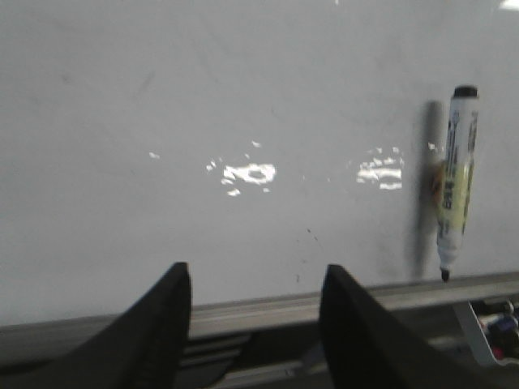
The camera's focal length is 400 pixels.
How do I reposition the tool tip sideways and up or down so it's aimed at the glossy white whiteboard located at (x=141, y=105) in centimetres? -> 5.7 cm to the left and 3.6 cm up, then it's aligned.
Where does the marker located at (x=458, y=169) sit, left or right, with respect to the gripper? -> That's right.
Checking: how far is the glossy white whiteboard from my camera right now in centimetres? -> Maybe 20.0 cm.
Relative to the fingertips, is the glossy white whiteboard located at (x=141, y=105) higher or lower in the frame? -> The glossy white whiteboard located at (x=141, y=105) is higher in the frame.
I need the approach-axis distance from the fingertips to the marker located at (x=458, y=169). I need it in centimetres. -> I'd say 13.7 cm.
